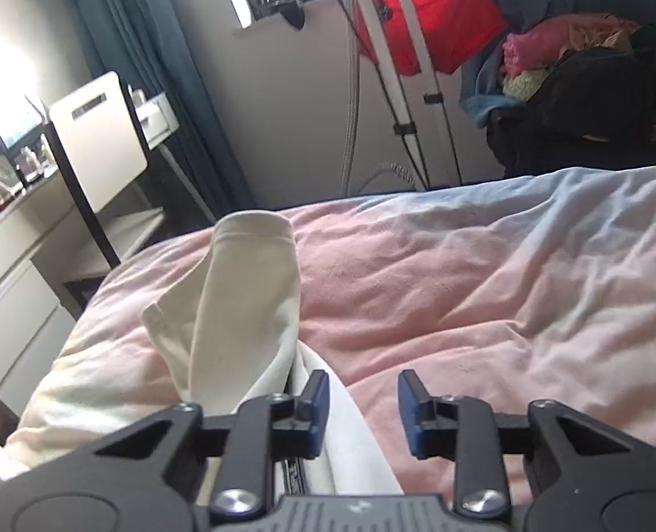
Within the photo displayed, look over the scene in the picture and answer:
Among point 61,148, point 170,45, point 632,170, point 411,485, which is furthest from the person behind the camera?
point 170,45

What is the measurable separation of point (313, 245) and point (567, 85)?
2.150ft

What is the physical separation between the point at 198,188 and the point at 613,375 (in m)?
1.734

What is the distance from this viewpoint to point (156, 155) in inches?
54.26

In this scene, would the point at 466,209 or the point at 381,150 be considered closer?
the point at 466,209

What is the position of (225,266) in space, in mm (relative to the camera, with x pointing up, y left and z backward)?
(0, 75, -304)

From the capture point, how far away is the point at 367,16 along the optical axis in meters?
0.743

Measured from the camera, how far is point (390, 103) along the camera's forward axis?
2.689 feet

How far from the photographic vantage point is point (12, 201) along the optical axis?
973 mm

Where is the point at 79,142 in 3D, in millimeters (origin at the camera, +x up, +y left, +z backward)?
(352, 707, -1015)

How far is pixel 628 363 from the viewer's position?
8.01 inches

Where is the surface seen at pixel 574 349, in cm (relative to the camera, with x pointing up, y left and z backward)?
(-5.1, -15.1, -22.6)

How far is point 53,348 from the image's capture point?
103.0cm

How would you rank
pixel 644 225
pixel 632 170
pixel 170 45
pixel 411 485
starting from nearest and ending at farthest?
1. pixel 411 485
2. pixel 644 225
3. pixel 632 170
4. pixel 170 45

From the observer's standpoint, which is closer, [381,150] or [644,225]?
[644,225]

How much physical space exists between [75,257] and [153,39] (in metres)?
0.896

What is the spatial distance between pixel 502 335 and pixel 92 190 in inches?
46.35

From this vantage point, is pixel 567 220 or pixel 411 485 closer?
pixel 411 485

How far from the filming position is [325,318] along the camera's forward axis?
1.086 feet

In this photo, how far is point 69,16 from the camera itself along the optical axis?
1368mm

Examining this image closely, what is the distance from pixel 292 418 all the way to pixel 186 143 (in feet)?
5.648

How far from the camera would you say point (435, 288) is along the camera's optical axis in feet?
1.034

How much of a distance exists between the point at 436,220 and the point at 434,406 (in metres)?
0.288
